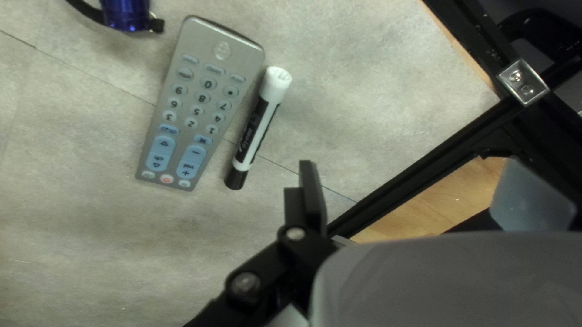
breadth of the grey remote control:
5 cm.
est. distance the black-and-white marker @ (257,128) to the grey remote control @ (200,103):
5 cm.
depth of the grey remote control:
21 cm.
